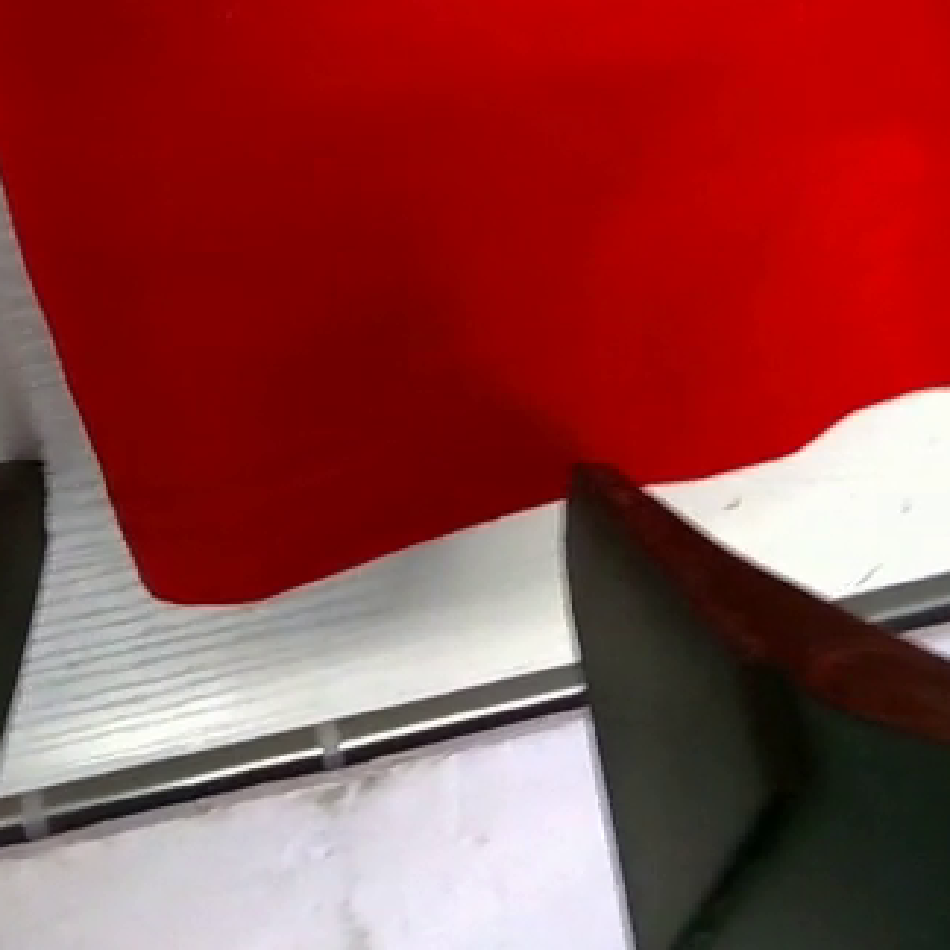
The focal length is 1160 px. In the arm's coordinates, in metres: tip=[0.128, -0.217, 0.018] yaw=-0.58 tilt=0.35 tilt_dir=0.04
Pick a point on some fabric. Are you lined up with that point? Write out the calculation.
Fabric: at (520, 60)
Going straight down, the gripper lands at: (286, 458)
Error right in the image: about 0.028 m
Error up in the image: about 0.053 m
Image right, in the arm's axes = (cos(yaw), sin(yaw)) = (cos(-0.58), sin(-0.58)) = (0.836, -0.548)
Image up, in the arm's axes = (-sin(yaw), cos(yaw)) = (0.548, 0.836)
Move = error right * image right + error up * image up = 0.028 * (0.836, -0.548) + 0.053 * (0.548, 0.836) = (0.052, 0.029) m
Goal = tip + move = (0.128, -0.217) + (0.052, 0.029) = (0.180, -0.188) m
Distance to move = sqrt(0.052^2 + 0.029^2) = 0.060 m
Lined up (within 0.02 m)? 0.060 >= 0.02, so no
